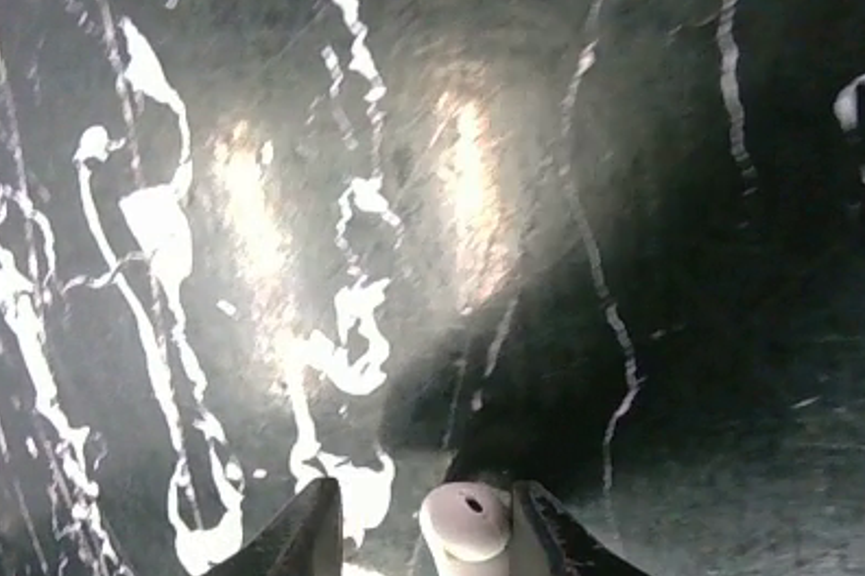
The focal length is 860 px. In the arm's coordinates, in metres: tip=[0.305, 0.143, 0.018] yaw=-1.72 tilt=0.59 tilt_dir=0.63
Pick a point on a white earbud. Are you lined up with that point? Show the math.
White earbud: pixel (461, 513)
Spot straight below the gripper: (441, 469)
Gap right in the picture ≈ 0.005 m
Gap up in the picture ≈ -0.006 m
Picture right, in the arm's axes = (cos(yaw), sin(yaw)) = (cos(-1.72), sin(-1.72)) = (-0.149, -0.989)
Picture up, in the arm's axes = (-sin(yaw), cos(yaw)) = (0.989, -0.149)
Move = gap right × picture right + gap up × picture up = 0.005 × (-0.149, -0.989) + (-0.006) × (0.989, -0.149) = (-0.007, -0.004) m
New position = tip + move = (0.305, 0.143) + (-0.007, -0.004) = (0.298, 0.139) m
Length of the move = √((-0.007)² + (-0.004)²) = 0.008 m
Lined up (within 0.02 m)? 0.008 < 0.02, so yes
